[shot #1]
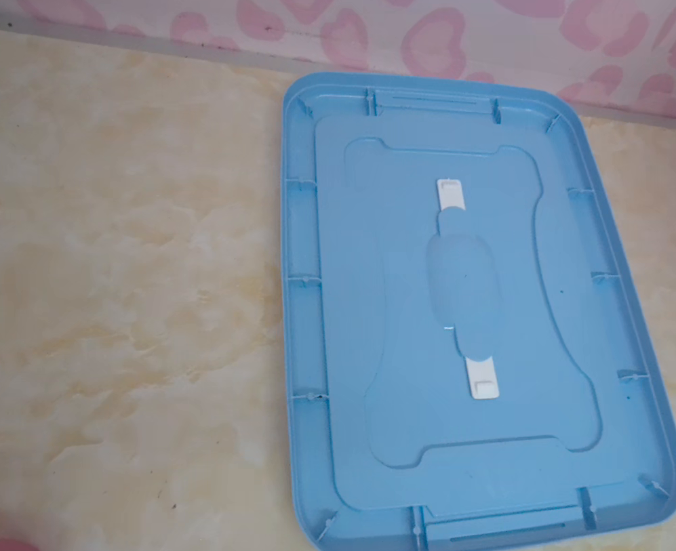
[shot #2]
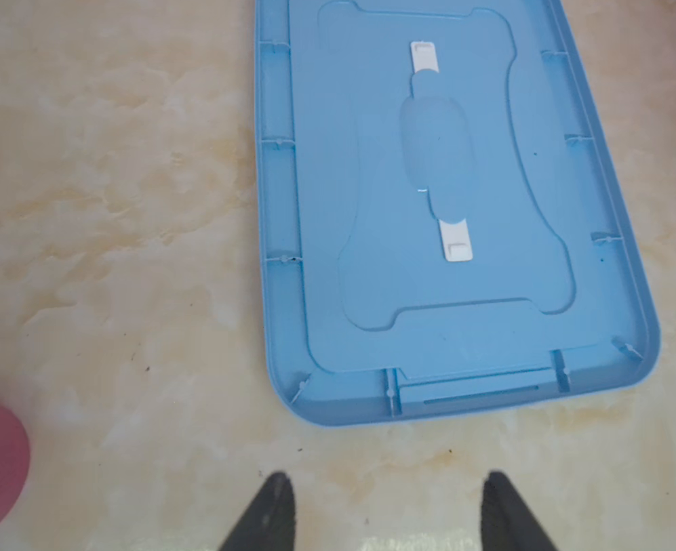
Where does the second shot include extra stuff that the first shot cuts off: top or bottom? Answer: bottom
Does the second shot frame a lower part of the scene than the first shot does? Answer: yes
